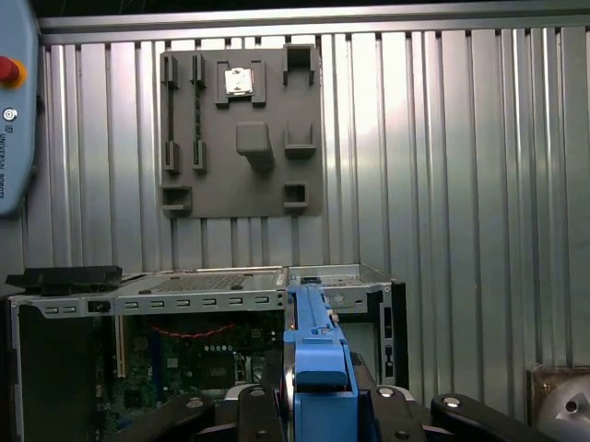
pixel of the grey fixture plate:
222,176
